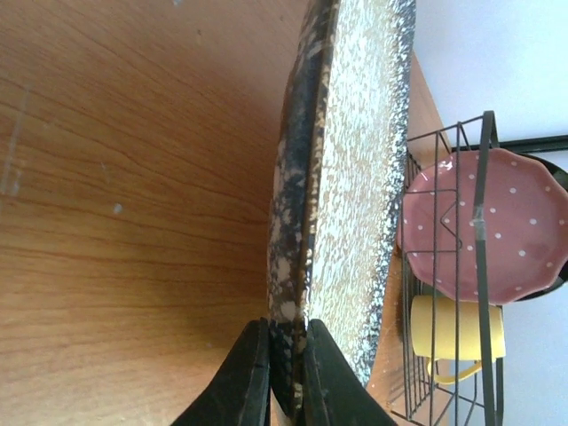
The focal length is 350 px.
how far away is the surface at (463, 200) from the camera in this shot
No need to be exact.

The camera is 44 cm from the surface at (463, 200).

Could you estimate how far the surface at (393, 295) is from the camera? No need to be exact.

It's roughly 45 cm from the lens.

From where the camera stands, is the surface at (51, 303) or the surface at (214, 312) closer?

That would be the surface at (51, 303).

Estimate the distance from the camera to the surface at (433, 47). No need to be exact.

The camera is 59 cm from the surface at (433, 47).

